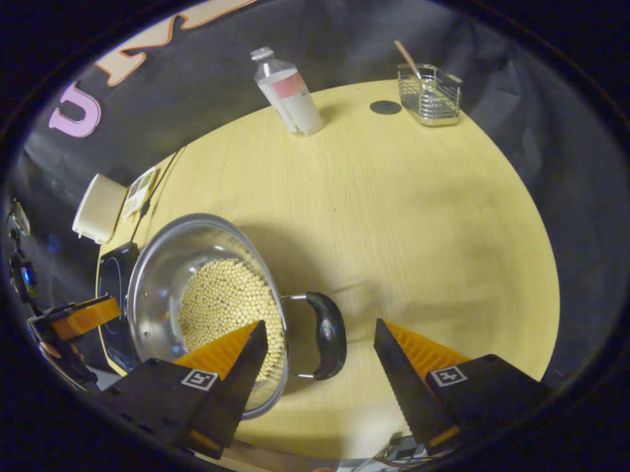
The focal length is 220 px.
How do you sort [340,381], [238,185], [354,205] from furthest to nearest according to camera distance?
1. [238,185]
2. [354,205]
3. [340,381]

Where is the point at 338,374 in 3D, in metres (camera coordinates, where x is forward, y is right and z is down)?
(0.175, 0.024, 0.165)

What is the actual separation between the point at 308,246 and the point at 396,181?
13.9 cm

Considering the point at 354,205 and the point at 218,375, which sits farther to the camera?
the point at 354,205

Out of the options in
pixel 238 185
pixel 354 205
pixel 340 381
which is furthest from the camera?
pixel 238 185

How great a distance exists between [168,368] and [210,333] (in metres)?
0.205

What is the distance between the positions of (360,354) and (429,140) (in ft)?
1.067

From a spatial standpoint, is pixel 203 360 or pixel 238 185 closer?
pixel 203 360

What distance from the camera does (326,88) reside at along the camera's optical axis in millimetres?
359

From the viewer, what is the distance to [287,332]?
143 mm

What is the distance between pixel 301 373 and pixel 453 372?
0.179 m

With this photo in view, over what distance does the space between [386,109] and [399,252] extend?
0.286m

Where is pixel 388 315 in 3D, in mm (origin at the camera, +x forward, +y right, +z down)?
(186, 73, 90)

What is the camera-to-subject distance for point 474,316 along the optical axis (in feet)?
0.509

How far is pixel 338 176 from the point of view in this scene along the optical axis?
0.861 feet

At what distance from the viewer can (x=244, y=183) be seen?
1.018 ft

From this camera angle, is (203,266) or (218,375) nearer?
(218,375)

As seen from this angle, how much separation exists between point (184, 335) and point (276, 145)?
1.252 feet

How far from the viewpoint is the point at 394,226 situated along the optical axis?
0.218m

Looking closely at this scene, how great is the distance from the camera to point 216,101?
343 millimetres

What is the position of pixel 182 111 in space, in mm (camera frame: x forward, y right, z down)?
(333, -313, -335)

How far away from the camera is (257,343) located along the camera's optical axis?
0.387 feet

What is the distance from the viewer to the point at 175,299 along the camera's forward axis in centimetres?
26.4
